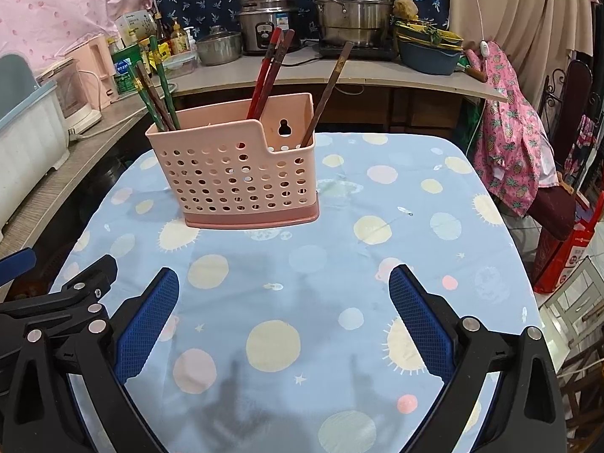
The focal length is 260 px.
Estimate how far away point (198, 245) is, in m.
0.319
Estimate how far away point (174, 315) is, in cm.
24.9
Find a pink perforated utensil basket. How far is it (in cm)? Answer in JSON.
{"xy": [234, 171], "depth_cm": 28.0}
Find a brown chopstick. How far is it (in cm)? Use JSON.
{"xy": [347, 45], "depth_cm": 24.4}
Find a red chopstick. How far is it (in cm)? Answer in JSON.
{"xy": [277, 32], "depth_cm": 24.3}
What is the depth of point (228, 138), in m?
0.251
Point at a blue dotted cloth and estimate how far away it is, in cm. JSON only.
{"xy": [284, 355], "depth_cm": 21.2}
